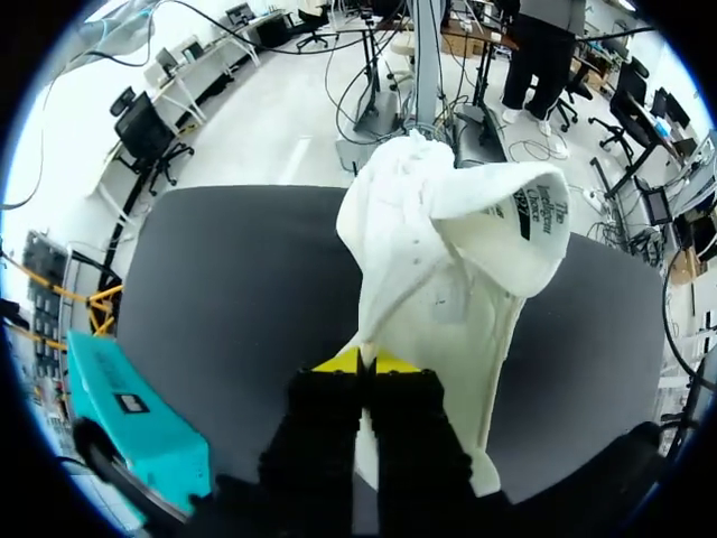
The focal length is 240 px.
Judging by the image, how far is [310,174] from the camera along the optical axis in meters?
1.280

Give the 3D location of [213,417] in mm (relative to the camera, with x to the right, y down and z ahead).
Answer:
(-213, 218, 231)

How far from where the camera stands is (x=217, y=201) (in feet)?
1.145

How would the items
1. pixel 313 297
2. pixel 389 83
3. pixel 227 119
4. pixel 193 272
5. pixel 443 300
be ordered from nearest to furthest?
pixel 443 300, pixel 313 297, pixel 193 272, pixel 389 83, pixel 227 119

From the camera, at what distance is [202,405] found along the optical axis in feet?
0.780

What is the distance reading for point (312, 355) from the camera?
24.6 cm

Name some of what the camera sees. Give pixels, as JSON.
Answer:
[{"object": "shoe", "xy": [448, 270]}]

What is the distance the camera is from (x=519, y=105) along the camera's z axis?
1193 mm

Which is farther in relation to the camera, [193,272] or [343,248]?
[193,272]

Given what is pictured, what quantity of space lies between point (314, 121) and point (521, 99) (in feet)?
5.179

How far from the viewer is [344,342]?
245 millimetres

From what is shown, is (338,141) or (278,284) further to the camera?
(338,141)

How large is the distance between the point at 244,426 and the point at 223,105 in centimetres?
303.1

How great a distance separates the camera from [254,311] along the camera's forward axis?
272 mm

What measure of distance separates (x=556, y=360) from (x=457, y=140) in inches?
37.65

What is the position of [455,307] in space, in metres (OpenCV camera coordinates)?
(0.069, 0.033, 0.167)

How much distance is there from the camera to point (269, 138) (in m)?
1.478

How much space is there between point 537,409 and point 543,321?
11.1 cm
